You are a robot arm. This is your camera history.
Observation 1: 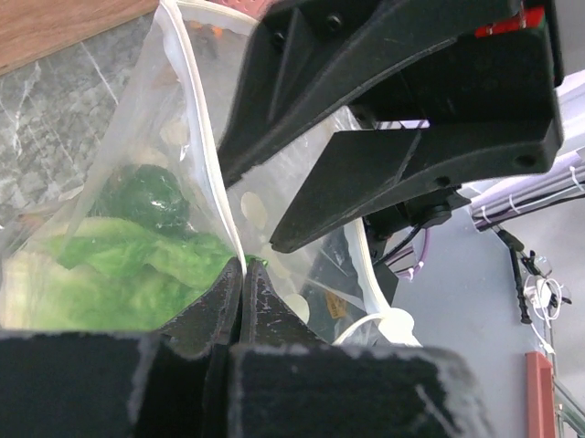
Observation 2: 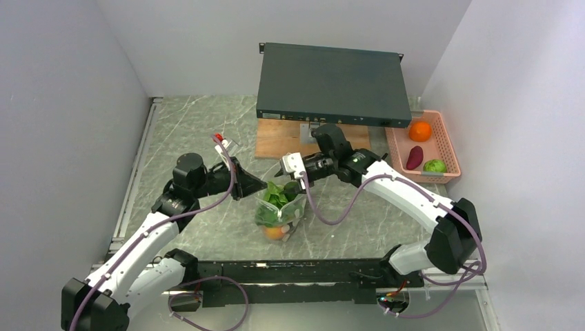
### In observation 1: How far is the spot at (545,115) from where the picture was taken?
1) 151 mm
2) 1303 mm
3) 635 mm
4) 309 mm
1

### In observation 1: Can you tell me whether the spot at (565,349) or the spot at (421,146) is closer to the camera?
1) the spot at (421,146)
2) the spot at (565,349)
1

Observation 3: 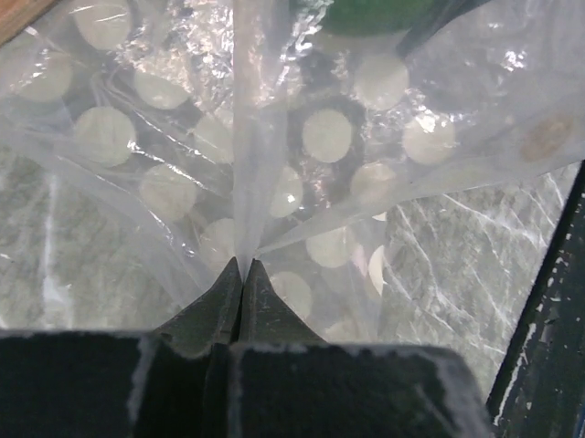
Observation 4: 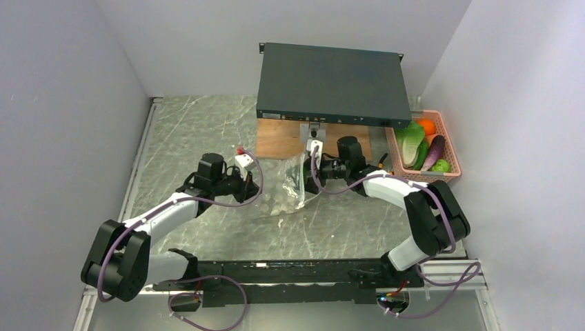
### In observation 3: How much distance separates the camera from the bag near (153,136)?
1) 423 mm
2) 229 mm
2

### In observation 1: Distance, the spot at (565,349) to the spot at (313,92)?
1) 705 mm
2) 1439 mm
2

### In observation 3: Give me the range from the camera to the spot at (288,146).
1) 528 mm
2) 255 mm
2

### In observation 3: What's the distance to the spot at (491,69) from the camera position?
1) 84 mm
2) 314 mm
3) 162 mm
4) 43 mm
2

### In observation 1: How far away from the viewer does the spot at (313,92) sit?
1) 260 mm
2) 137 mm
2

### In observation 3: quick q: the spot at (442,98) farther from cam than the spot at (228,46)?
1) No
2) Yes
2

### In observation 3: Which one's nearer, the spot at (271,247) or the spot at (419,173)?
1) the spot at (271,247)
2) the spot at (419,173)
1

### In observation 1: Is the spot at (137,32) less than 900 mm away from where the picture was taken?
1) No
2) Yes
2

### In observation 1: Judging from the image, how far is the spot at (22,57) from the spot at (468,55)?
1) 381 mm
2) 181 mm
1

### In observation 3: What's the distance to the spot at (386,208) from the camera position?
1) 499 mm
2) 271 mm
2

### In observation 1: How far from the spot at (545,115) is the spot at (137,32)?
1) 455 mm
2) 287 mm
1

